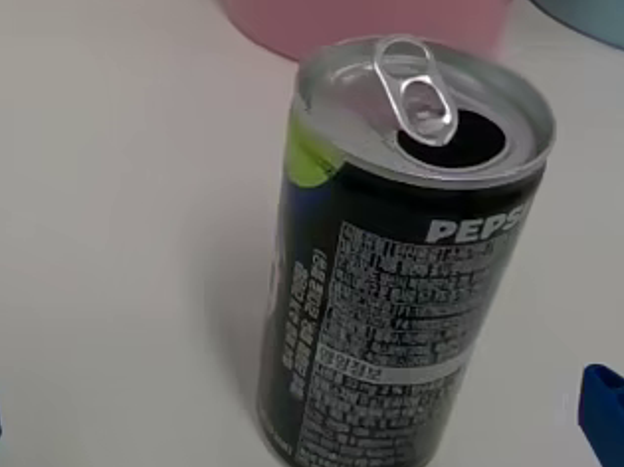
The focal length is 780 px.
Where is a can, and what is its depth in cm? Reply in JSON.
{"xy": [403, 196], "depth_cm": 13.9}
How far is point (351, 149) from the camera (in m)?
0.142
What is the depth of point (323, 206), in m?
0.149
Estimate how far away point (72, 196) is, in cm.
28.3
